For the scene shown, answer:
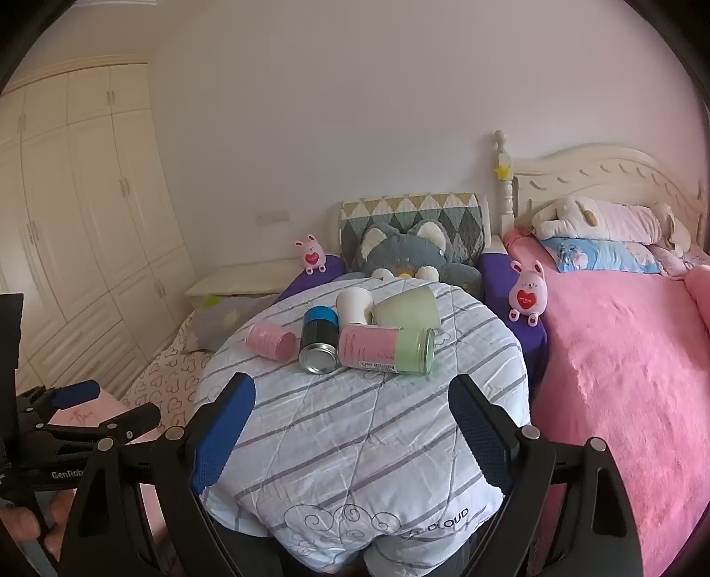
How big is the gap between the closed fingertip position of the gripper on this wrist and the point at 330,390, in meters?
0.273

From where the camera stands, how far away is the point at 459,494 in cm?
21.7

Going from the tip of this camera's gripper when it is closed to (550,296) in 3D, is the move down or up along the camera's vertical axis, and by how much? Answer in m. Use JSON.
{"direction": "up", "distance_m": 0.060}

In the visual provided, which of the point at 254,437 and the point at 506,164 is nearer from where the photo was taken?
the point at 254,437

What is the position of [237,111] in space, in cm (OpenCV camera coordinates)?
(-68.6, -118.0, 126.1)

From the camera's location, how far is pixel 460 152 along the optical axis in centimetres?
107.8

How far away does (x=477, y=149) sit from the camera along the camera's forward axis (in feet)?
3.416

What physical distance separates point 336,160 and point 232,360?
46.74 inches

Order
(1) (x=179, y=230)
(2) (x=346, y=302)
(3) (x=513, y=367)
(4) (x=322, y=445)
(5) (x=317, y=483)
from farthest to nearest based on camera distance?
1. (1) (x=179, y=230)
2. (2) (x=346, y=302)
3. (3) (x=513, y=367)
4. (4) (x=322, y=445)
5. (5) (x=317, y=483)

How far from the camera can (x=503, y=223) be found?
1120 millimetres

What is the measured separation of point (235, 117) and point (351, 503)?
6.093 feet

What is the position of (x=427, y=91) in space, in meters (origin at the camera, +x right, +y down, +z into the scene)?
(0.363, -1.000, 0.961)

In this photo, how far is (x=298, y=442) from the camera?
1.026 ft

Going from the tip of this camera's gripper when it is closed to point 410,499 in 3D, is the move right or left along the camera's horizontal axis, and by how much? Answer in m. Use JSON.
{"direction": "right", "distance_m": 0.060}

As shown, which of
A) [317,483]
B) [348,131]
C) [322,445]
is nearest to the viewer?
[317,483]

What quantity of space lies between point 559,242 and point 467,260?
42.8cm

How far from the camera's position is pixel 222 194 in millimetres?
1596

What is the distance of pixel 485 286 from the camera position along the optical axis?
0.865 meters

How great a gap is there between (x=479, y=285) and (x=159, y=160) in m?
2.330

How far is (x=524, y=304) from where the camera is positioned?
614 millimetres

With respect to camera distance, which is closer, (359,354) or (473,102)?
(359,354)

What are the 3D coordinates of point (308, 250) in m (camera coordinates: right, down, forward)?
(-0.175, -0.227, 1.136)

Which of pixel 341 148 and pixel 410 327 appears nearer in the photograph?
pixel 410 327

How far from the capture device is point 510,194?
1.052 meters

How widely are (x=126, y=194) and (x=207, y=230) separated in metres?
0.721

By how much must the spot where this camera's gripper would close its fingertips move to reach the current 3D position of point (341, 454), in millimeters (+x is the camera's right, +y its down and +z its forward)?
(-11, 139, 157)

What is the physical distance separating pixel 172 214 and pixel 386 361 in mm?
2197
